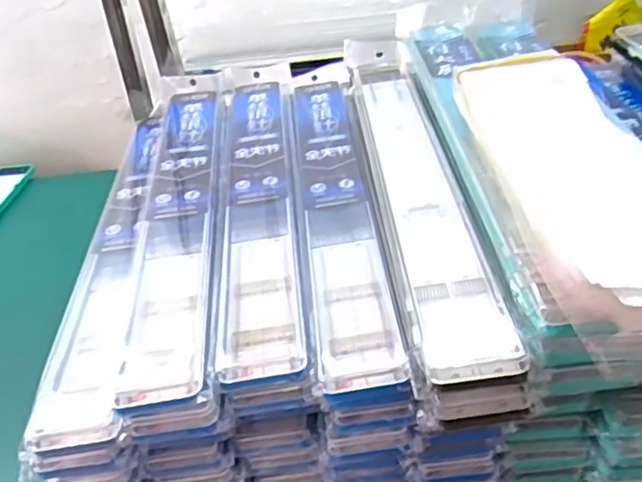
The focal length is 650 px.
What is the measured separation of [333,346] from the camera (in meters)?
0.406

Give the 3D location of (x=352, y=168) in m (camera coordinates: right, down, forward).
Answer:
(0.027, -0.062, 0.553)

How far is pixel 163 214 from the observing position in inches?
20.82

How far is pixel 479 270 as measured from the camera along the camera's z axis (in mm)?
413

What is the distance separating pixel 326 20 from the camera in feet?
2.681

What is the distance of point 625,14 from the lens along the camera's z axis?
0.827 meters

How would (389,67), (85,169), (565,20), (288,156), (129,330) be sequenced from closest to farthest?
(129,330), (288,156), (389,67), (565,20), (85,169)

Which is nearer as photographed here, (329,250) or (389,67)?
(329,250)

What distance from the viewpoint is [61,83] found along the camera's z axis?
91.3 cm

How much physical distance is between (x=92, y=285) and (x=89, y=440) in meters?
0.151

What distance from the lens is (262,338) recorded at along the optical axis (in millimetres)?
417

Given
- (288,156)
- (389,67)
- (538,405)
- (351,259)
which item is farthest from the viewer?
(389,67)

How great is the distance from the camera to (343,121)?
631 mm

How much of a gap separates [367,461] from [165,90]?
1.546ft

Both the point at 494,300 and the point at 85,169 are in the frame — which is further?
the point at 85,169

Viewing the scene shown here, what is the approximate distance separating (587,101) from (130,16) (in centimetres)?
49.2

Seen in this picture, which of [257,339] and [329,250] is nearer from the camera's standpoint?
[257,339]

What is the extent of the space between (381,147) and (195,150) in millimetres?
177

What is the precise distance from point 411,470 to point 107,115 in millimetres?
697

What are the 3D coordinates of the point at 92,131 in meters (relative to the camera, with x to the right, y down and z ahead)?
(-0.331, -0.159, 0.945)

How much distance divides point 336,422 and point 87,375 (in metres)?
0.160

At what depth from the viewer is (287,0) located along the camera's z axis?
2.742 ft

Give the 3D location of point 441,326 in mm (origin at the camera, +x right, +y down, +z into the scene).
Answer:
(73, 52, 388)
